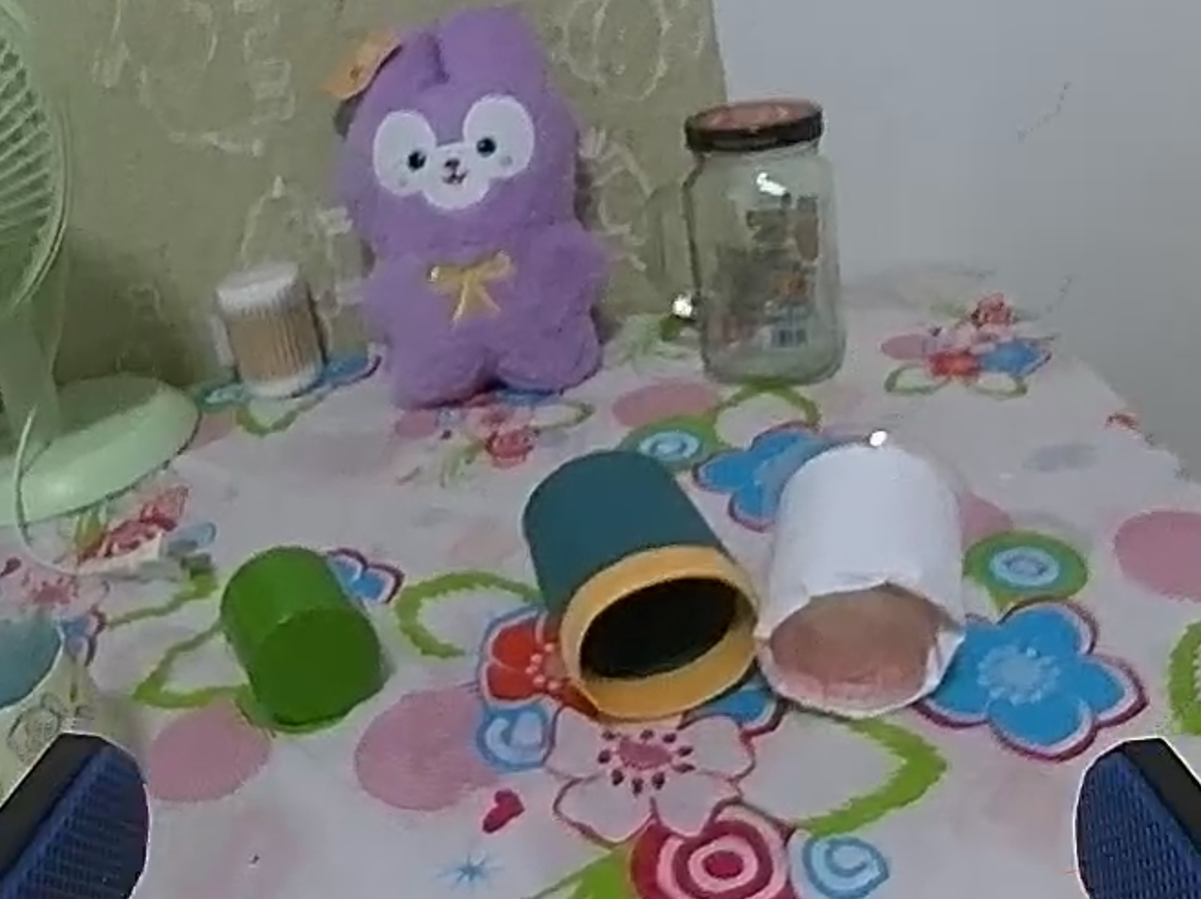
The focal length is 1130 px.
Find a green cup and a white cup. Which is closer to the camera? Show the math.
Green cup: pixel (300, 638), depth: about 37.3 cm
White cup: pixel (860, 574), depth: about 32.4 cm
Depths: 32.4 < 37.3
Closer: white cup
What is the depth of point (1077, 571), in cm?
40.0
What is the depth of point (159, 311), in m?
0.70
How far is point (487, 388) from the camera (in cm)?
63.3
